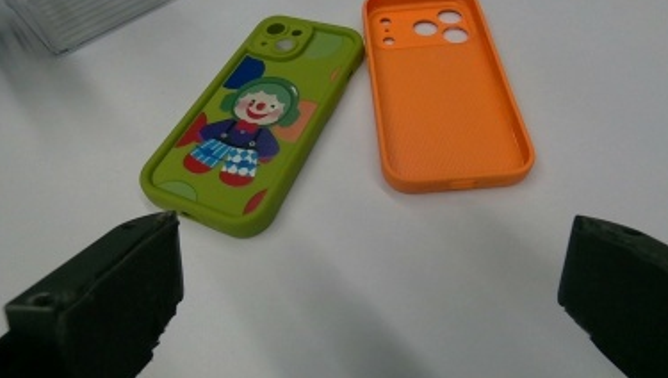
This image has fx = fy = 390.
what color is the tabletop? white or light grey
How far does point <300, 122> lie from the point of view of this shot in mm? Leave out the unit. 212
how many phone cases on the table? two
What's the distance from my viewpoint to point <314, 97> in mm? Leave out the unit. 221
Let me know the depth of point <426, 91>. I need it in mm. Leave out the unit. 227
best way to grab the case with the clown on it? pinch it by its long sides
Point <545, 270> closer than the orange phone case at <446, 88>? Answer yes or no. yes
